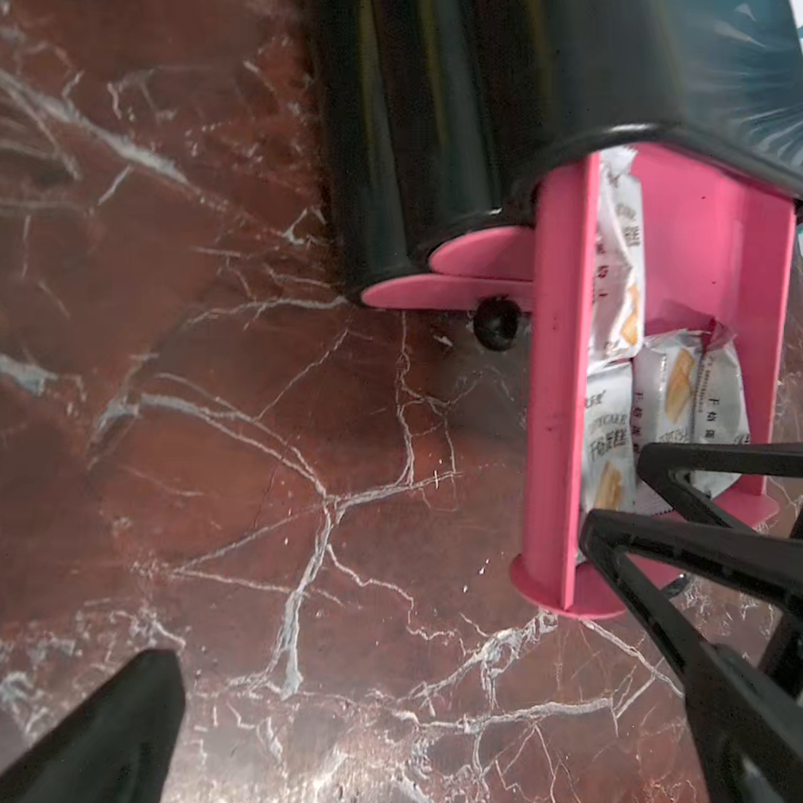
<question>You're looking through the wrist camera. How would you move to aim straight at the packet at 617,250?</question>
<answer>Right 6.6 cm, up 3.6 cm</answer>
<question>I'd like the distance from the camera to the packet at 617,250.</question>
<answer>19.1 cm</answer>
